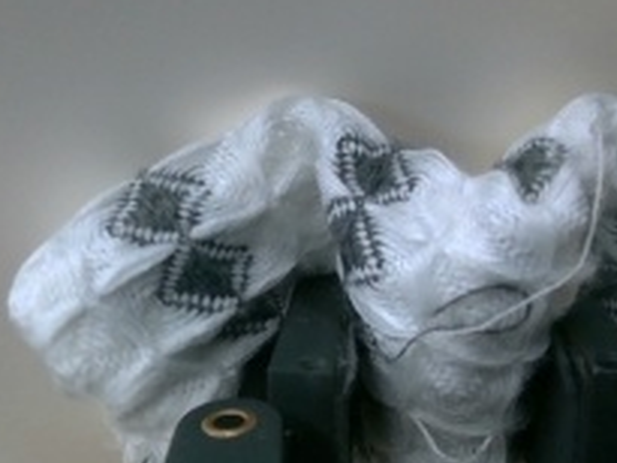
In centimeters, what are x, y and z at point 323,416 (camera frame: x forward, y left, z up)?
(7.0, -0.2, -2.0)

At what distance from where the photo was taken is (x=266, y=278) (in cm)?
8.8

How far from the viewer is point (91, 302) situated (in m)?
0.08

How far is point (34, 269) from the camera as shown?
87 millimetres

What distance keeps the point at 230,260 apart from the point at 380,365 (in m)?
0.02

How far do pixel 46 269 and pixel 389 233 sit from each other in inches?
1.72

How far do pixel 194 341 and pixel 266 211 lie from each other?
19 mm

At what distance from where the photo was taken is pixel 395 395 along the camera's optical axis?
76mm

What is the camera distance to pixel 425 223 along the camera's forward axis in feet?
0.25

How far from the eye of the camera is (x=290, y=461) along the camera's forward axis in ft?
0.23

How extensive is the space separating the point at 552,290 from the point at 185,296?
0.04m

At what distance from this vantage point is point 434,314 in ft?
0.24

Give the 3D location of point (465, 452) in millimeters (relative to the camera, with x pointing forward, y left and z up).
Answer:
(78, -19, -27)

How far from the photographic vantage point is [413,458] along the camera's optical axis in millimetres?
79

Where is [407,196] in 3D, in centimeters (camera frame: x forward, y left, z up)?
(7.8, -1.2, 0.4)

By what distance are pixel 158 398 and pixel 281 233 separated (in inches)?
1.12

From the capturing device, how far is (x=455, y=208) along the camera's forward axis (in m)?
0.07
